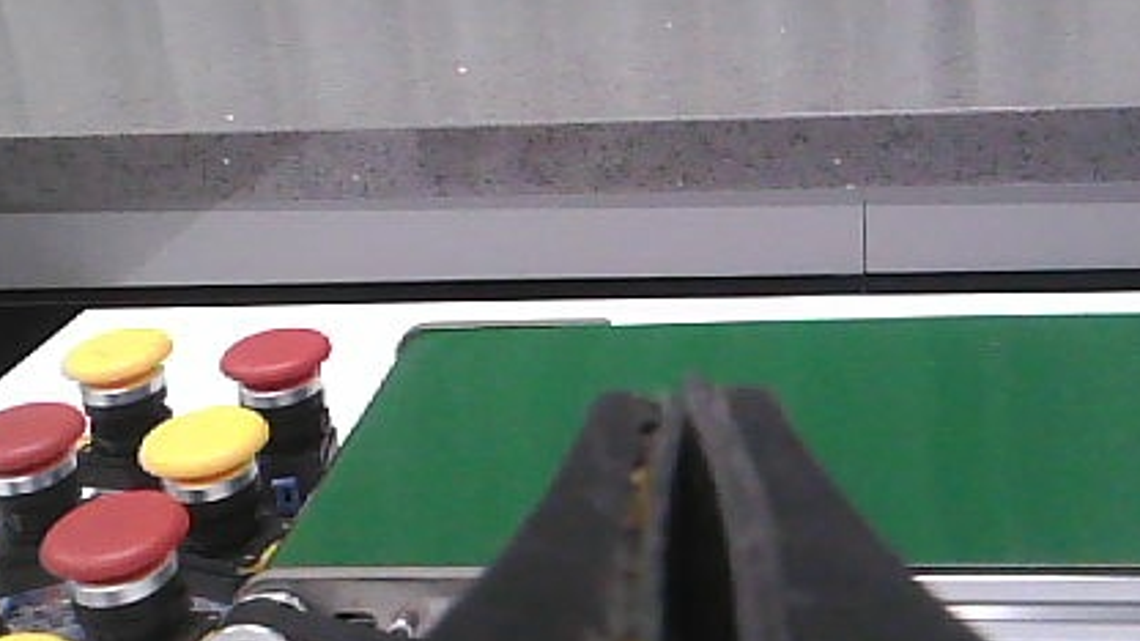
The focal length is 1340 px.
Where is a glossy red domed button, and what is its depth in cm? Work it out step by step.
Location: (113, 538)
Endpoints: (45, 538), (182, 538)
Apparent size = 182 - 45 = 137 px
Real size ≈ 3.7 cm
Distance = focal length * real size / apparent size = 1340 * 3.7 / 137 = 36.2 cm
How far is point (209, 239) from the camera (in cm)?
71.1
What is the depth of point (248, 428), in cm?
42.5
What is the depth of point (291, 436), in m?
0.481
